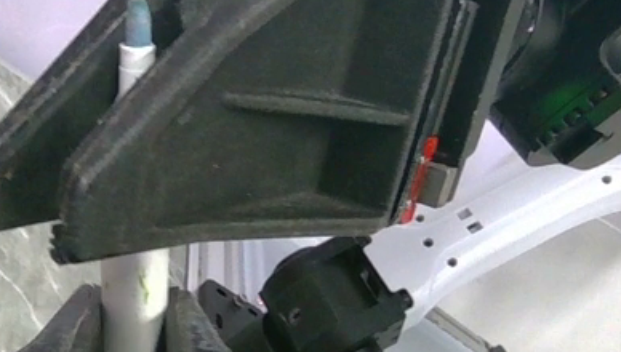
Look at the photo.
how much farther the point at (268, 184) is than the point at (84, 93):
2.2 centimetres
straight-line distance the point at (528, 226) to the point at (40, 327):
31.2 centimetres
the point at (40, 327) distance to camera:
41.3 centimetres
distance from camera to the point at (528, 226):
46.2 centimetres
the point at (268, 184) to the point at (372, 104) straight line:
2.8 centimetres
direct distance the point at (84, 93)–the point at (549, 76):
19.6 centimetres
